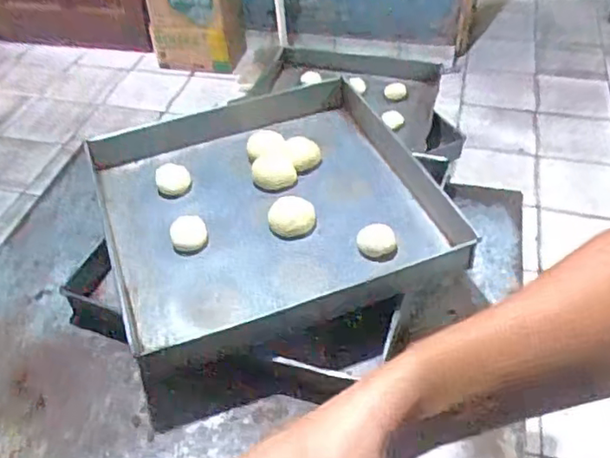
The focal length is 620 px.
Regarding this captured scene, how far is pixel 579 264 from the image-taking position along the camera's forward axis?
1.265 feet

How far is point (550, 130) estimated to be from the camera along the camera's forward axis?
2408 mm

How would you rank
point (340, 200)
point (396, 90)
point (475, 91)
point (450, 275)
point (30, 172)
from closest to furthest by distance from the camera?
point (450, 275) < point (340, 200) < point (396, 90) < point (475, 91) < point (30, 172)

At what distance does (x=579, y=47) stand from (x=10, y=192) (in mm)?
2301

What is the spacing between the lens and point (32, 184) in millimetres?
2525

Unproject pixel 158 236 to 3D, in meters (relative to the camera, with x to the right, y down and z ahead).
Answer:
(-0.224, 0.011, 0.949)

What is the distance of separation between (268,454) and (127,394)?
56.6cm

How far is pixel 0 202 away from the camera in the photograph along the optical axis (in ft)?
7.928

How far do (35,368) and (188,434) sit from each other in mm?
286

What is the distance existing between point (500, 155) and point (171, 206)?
1.761 m

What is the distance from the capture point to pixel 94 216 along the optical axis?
0.989 m

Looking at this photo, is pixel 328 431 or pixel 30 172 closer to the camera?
pixel 328 431

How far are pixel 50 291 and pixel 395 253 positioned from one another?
0.539 meters

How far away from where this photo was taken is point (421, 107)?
1.535 meters

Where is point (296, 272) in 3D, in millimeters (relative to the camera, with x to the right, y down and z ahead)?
(-12, 62, 881)

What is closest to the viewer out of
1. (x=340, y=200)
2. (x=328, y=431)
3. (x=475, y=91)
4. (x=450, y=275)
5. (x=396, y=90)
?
(x=328, y=431)

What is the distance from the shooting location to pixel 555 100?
7.627 feet

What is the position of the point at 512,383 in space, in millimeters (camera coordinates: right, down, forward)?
(116, 87, 348)

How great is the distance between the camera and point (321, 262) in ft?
2.940

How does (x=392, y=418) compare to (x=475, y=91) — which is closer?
(x=392, y=418)

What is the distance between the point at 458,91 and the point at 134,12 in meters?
1.440

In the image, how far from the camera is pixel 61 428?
815 millimetres

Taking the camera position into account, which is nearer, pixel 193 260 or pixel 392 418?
pixel 392 418
